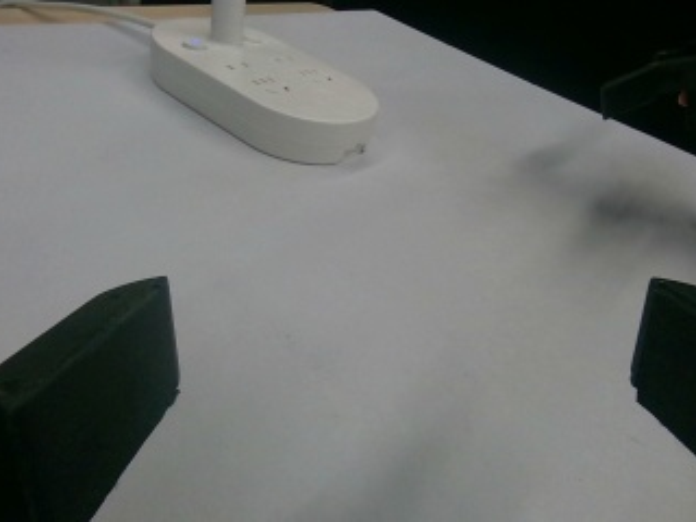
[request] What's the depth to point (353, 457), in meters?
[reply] 0.163 meters.
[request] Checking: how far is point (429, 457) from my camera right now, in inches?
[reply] 6.7 inches.
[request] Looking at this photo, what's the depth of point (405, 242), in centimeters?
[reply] 26.3 centimeters.
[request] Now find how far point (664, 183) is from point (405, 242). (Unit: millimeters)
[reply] 307 millimeters.
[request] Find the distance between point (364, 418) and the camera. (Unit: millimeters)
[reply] 175 millimeters.
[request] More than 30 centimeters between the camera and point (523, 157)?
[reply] Yes.
